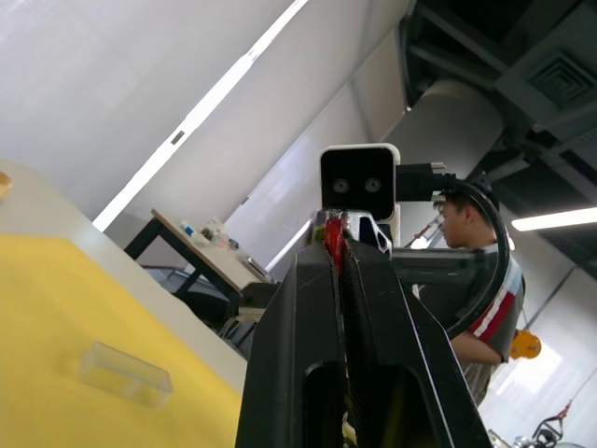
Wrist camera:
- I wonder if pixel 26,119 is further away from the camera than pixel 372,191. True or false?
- true
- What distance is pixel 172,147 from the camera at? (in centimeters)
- The depth is 147.9 cm.
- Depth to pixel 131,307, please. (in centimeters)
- About 55.4 cm.
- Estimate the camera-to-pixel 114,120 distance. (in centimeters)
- About 115.9 cm from the camera.
